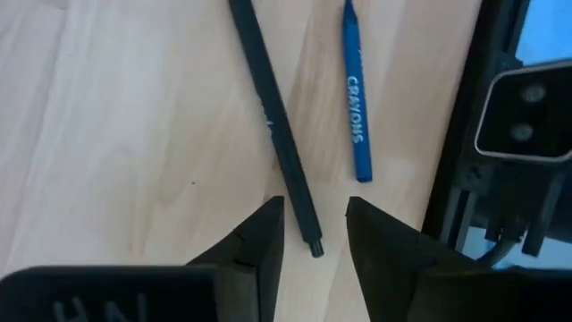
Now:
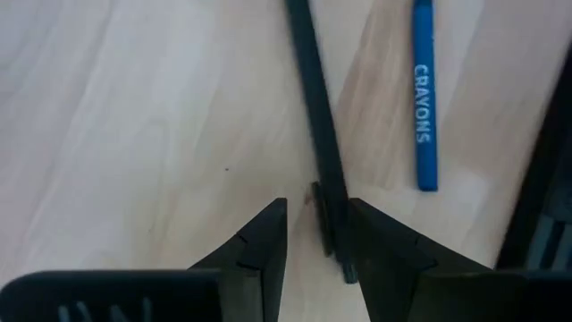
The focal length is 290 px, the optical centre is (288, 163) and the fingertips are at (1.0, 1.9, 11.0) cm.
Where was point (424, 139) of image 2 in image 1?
[358, 139]
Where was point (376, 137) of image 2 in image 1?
[320, 139]
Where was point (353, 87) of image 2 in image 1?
[297, 98]
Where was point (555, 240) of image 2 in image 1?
[463, 204]
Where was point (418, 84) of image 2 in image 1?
[351, 93]
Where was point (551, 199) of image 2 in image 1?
[458, 174]
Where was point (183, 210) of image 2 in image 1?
[159, 222]
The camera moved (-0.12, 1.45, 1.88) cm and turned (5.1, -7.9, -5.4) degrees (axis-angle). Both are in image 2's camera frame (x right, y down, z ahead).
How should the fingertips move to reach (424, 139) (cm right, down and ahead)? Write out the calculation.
Match in image 1: (358, 139)
Lens distortion: small
Without the rotation = (358, 139) rotated by (-5.1, 7.9, 5.4) degrees = (403, 173)
Parallax in y = 173 - 139 = 34 px
Pixels from centre = 173 - 163 = 10 px
Depth = (focal length · move down - pixels from centre · move ahead) / parallax = (290 · 1.45 - 10 · 1.88) / 34 = (420.5 - 18.8) / 34 = 401.7 / 34 = 11.8 cm
Right of the camera = (x - centre x) · depth / focal length = (424 - 288) · 11.8 / 290 = 5.5 cm
Down from the camera = (y - centre y) · depth / focal length = (139 - 163) · 11.8 / 290 = -1.0 cm
Offset = (right, down, depth) - fingertips = (5.5, -1.0, 11.8) - (1.0, 1.9, 11.0) = (4.5, -2.9, 0.8) cm
Between the fingers? no
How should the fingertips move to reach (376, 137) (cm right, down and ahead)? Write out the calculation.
Match in image 1: (320, 139)
Lens distortion: small
Without the rotation = (320, 139) rotated by (-5.1, 7.9, 5.4) degrees = (362, 170)
Parallax in y = 170 - 137 = 33 px
Pixels from centre = 170 - 163 = 7 px
Depth = (focal length · move down - pixels from centre · move ahead) / parallax = (290 · 1.45 - 7 · 1.88) / 33 = (420.5 - 13.16) / 33 = 407.34 / 33 = 12.3 cm
Right of the camera = (x - centre x) · depth / focal length = (376 - 288) · 12.3 / 290 = 3.7 cm
Down from the camera = (y - centre y) · depth / focal length = (137 - 163) · 12.3 / 290 = -1.1 cm
Offset = (right, down, depth) - fingertips = (3.7, -1.1, 12.3) - (1.0, 1.9, 11.0) = (2.7, -3.0, 1.3) cm
Between the fingers? no
